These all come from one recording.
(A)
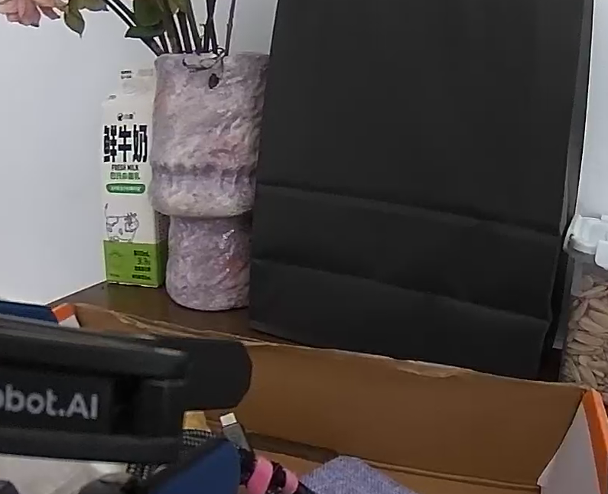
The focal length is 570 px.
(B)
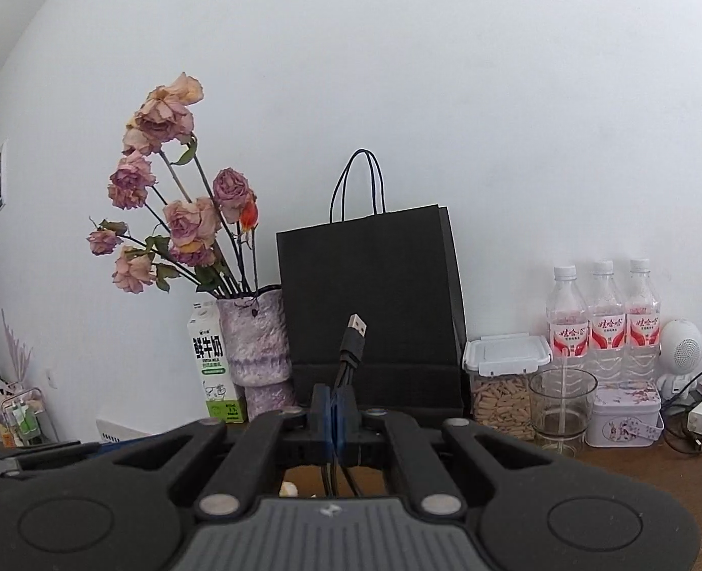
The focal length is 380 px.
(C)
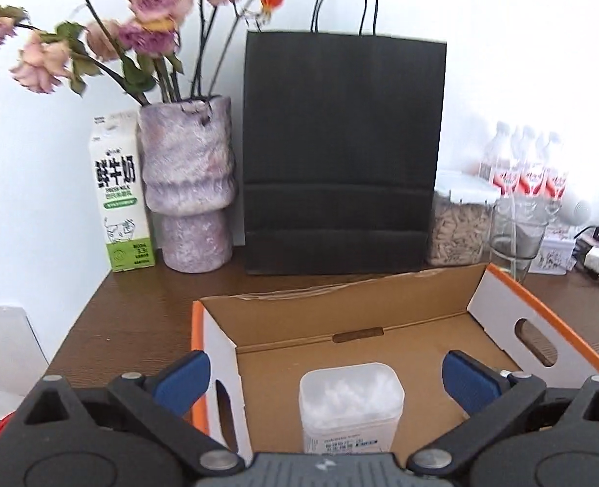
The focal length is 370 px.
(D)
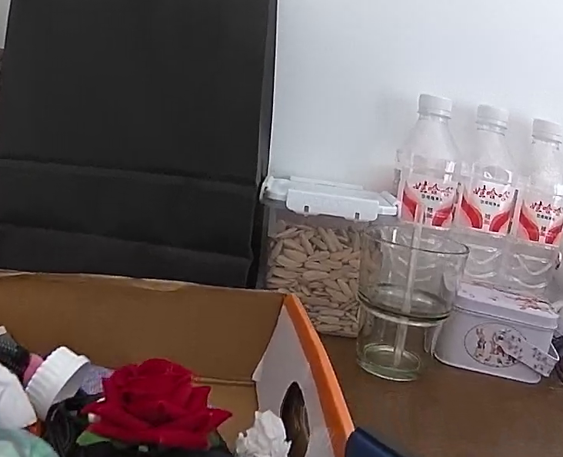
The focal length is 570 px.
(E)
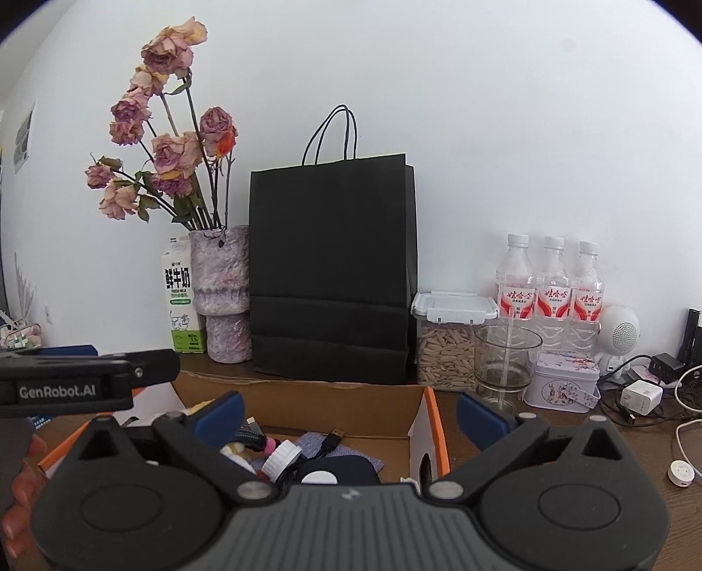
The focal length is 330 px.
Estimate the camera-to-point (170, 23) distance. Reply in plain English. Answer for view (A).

49.1 centimetres from the camera.

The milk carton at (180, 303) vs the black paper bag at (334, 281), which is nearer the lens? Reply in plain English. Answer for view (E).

The black paper bag sits closer.

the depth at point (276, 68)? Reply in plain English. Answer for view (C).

41.4 centimetres from the camera.

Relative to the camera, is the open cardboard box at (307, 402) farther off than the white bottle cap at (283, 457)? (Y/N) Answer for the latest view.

Y.

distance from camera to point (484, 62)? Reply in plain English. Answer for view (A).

The camera is 36.4 centimetres from point (484, 62).

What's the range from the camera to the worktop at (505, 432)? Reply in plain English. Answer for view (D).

37.6 centimetres.

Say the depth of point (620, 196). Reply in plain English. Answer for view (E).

Looks like 38.3 centimetres.

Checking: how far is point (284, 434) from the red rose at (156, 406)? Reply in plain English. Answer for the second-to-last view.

Around 8.1 centimetres, point to point.

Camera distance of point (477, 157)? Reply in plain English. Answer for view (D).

Around 54.3 centimetres.

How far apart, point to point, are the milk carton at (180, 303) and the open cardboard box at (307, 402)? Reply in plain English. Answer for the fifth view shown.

About 38.9 centimetres.

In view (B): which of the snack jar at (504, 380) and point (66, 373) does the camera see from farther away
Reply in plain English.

Point (66, 373) lies farther out.

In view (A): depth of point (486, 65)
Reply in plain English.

It's roughly 36.3 centimetres from the lens.

